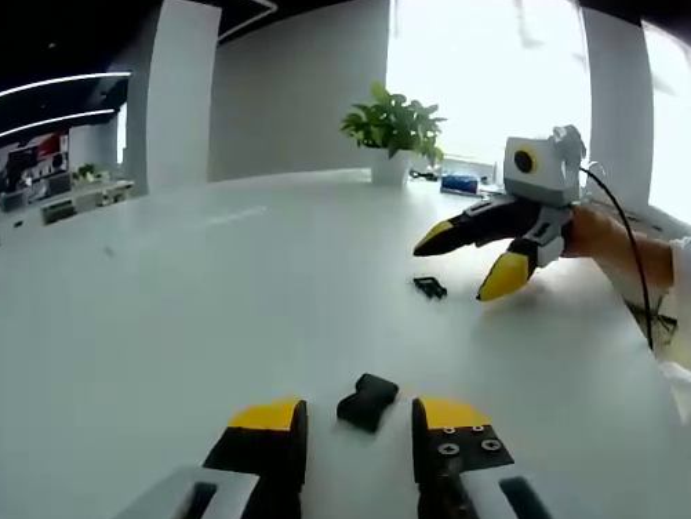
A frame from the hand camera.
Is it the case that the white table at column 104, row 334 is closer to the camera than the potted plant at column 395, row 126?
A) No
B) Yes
B
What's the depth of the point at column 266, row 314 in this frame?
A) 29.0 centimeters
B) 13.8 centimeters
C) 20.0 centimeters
C
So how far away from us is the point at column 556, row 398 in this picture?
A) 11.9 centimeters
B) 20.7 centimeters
A
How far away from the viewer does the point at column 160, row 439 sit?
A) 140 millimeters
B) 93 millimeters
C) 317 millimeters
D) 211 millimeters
B
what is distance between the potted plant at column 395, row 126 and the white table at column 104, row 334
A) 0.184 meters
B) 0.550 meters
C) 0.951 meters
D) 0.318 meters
C
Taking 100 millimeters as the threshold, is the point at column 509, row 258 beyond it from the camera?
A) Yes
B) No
A
